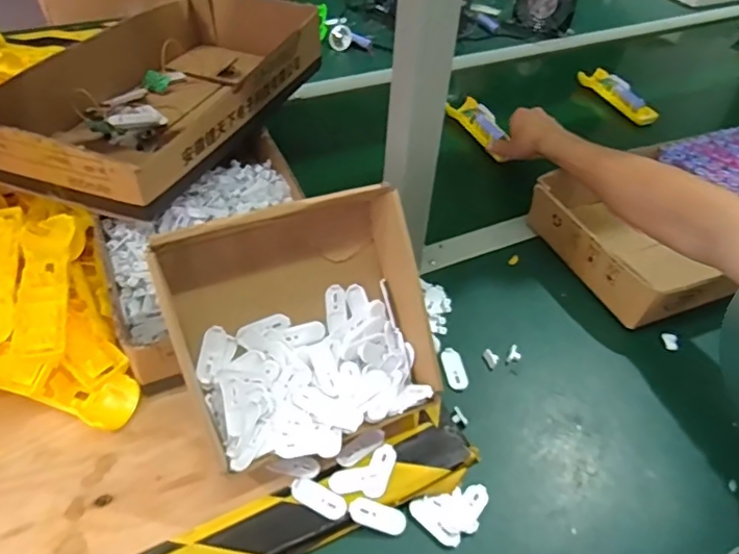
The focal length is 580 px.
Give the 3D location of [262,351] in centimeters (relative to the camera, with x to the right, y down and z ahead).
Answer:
(-9.5, 6.6, 52.3)

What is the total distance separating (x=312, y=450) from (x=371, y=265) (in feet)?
0.592

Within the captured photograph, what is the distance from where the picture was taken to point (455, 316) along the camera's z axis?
0.670 m

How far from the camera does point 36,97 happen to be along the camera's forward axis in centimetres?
66.3

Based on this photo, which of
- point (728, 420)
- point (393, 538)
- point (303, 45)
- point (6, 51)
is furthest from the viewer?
point (6, 51)

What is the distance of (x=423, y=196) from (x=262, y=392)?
0.262m

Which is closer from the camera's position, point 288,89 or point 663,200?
point 663,200

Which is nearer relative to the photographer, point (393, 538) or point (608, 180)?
point (393, 538)

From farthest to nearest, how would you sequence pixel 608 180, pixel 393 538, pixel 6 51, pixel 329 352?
pixel 6 51 > pixel 608 180 > pixel 329 352 > pixel 393 538

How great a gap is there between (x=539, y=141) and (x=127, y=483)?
61.7 centimetres

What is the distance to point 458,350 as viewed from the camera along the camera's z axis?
0.634 meters

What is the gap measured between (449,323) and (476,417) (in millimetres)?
120

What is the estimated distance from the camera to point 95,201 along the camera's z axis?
0.612 meters

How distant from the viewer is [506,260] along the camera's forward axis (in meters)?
0.739

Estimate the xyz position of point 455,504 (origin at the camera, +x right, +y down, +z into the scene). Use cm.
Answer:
(7.5, 19.9, 51.2)

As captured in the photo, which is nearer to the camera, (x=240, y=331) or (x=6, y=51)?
(x=240, y=331)

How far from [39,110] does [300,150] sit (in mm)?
442

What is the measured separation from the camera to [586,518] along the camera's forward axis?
0.526 m

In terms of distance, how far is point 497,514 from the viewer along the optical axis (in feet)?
1.697

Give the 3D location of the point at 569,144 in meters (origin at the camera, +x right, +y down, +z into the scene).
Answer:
(0.252, -0.167, 0.734)

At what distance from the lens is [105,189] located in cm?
57.9

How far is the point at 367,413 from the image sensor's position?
522 millimetres

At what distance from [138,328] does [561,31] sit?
42.83 inches
